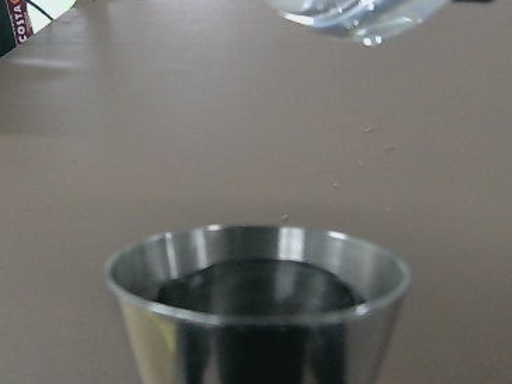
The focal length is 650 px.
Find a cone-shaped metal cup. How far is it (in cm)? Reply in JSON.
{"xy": [260, 327], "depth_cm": 8.5}
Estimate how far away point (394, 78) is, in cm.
74.1
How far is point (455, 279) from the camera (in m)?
0.426
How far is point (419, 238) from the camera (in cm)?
46.8
